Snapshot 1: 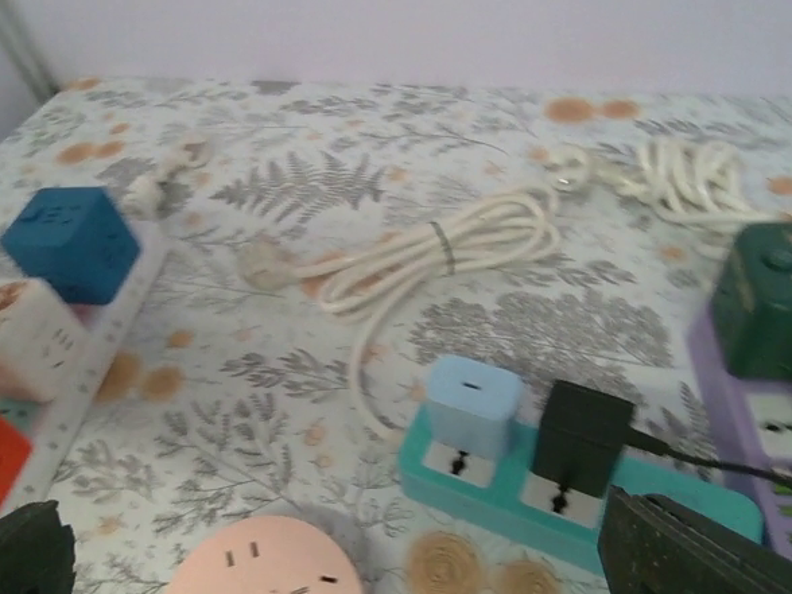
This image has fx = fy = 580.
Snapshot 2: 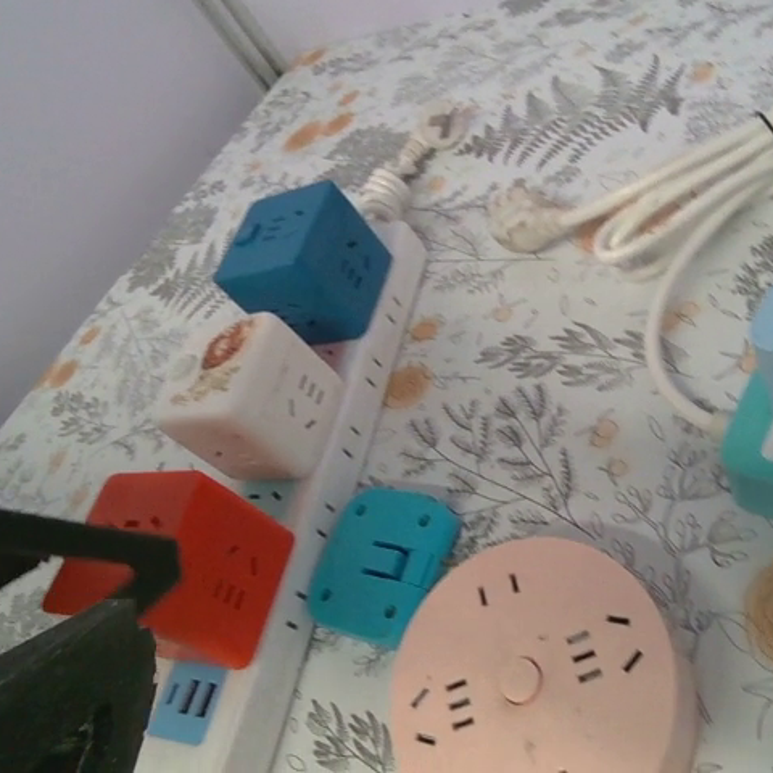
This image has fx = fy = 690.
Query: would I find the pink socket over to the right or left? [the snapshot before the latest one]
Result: left
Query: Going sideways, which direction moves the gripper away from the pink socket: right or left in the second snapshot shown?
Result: left
